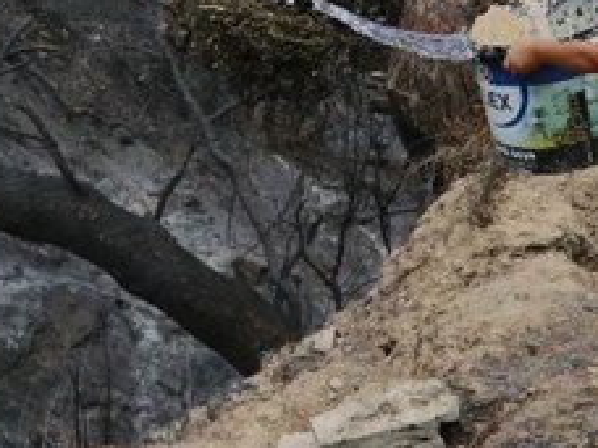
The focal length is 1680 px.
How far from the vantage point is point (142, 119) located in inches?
1000

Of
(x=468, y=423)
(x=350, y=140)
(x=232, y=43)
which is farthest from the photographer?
(x=350, y=140)

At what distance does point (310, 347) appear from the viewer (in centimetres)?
588

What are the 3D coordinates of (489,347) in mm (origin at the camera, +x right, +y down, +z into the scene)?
(586, 381, 5317)

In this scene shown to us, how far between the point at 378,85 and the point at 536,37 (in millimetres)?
4360

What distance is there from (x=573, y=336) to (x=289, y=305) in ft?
39.5

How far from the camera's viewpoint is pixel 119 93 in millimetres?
25366

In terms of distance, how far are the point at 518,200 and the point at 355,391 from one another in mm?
1347

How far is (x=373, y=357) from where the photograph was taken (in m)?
5.60

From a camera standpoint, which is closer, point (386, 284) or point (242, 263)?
point (386, 284)

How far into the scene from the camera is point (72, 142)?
80.3 ft

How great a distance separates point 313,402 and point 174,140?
20281 millimetres

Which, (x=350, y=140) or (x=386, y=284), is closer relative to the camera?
(x=386, y=284)

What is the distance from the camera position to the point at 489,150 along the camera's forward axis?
711cm

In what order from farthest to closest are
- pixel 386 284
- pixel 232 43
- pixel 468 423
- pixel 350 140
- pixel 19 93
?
pixel 19 93 → pixel 350 140 → pixel 232 43 → pixel 386 284 → pixel 468 423

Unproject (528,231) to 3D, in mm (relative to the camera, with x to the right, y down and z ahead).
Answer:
(823, 26, 6173)

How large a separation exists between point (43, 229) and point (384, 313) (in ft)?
10.1

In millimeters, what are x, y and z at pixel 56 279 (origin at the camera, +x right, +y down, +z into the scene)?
(-3207, 735, 22051)

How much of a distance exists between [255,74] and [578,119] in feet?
14.2

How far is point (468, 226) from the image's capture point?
6261 mm

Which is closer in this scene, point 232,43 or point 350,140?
point 232,43

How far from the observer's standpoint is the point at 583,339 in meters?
5.30

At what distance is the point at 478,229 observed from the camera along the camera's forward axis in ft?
20.4
